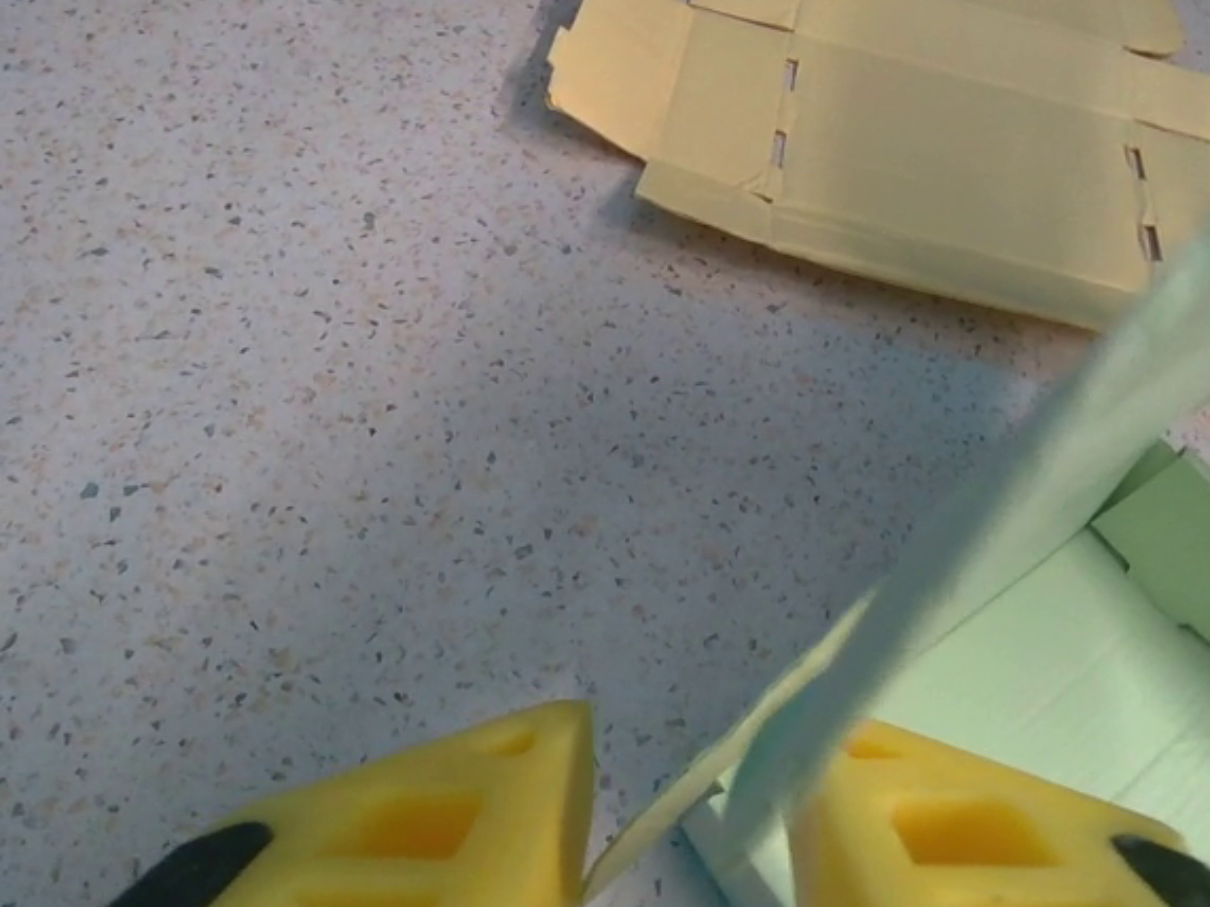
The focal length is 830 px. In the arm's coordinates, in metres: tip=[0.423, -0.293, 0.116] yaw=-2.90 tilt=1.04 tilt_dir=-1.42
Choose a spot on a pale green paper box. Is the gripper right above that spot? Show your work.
Pale green paper box: pixel (1102, 677)
Spot straight below the gripper: (623, 845)
Error right in the picture ≈ 0.125 m
Error up in the picture ≈ 0.044 m
Picture right, in the arm's axes = (cos(yaw), sin(yaw)) = (cos(-2.90), sin(-2.90)) = (-0.971, -0.239)
Picture up, in the arm's axes = (-sin(yaw), cos(yaw)) = (0.239, -0.971)
Move = error right × picture right + error up × picture up = 0.125 × (-0.971, -0.239) + 0.044 × (0.239, -0.971) = (-0.111, -0.073) m
Target = tip + move = (0.423, -0.293) + (-0.111, -0.073) = (0.312, -0.366) m
Length of the move = √((-0.111)² + (-0.073)²) = 0.133 m
Lined up (within 0.02 m)? 0.133 ≥ 0.02, so no
